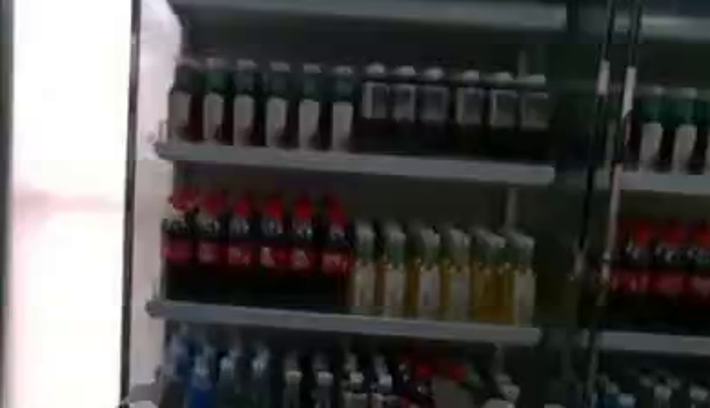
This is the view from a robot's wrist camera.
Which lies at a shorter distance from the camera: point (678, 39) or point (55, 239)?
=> point (678, 39)
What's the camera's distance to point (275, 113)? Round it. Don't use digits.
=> one hundred thirty-four centimetres
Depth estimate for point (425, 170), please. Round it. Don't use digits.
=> one hundred thirty-five centimetres
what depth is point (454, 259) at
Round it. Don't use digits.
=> one hundred thirty-nine centimetres
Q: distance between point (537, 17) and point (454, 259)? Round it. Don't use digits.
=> fifty-seven centimetres
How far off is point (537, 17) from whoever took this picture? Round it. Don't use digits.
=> one hundred forty-three centimetres
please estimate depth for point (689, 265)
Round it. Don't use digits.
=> one hundred forty-five centimetres
